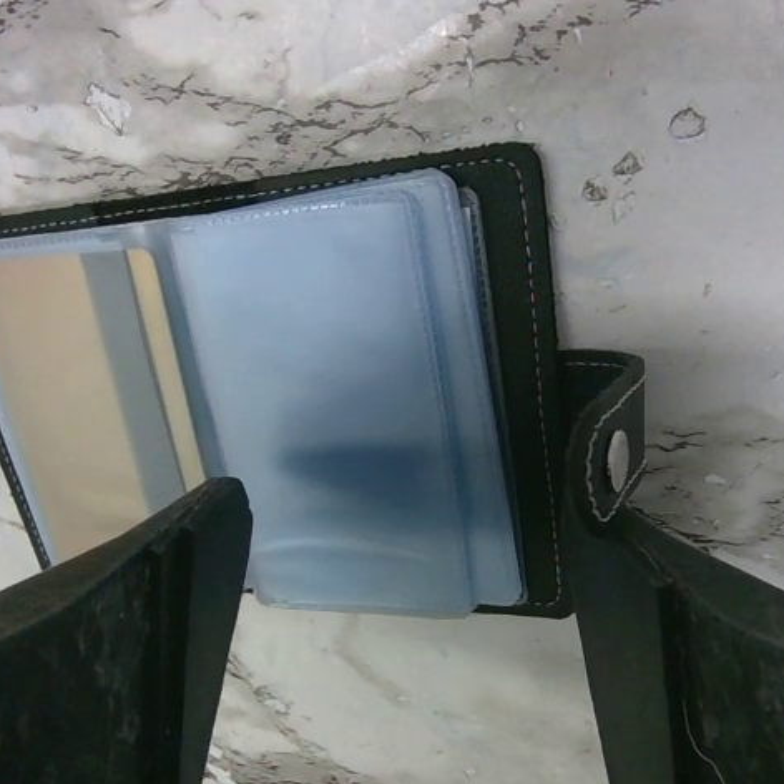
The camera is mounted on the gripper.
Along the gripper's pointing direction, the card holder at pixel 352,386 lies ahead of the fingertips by 0.019 m.
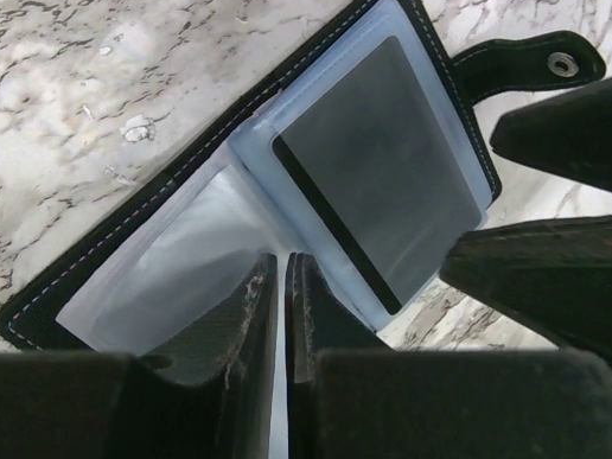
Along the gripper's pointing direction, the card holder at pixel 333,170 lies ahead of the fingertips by 0.028 m.
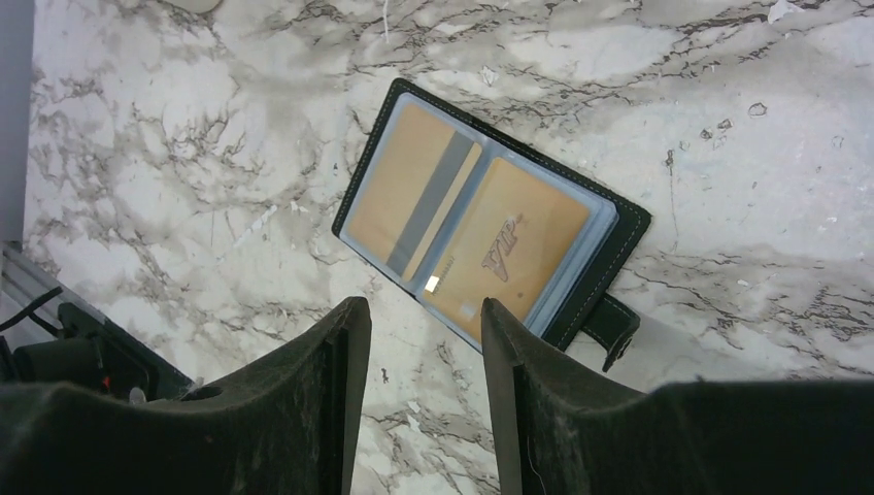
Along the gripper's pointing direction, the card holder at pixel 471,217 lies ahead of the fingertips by 0.078 m.
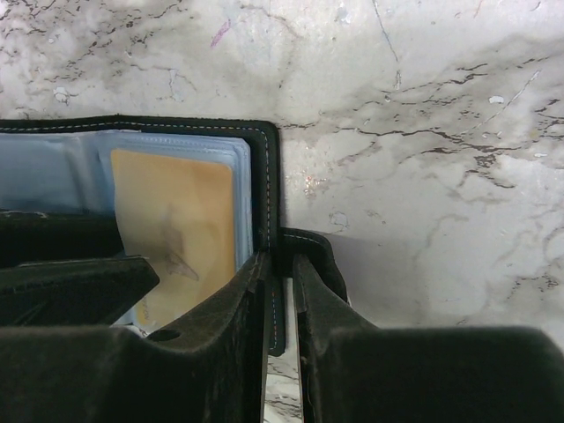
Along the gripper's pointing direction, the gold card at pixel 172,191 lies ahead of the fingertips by 0.020 m.
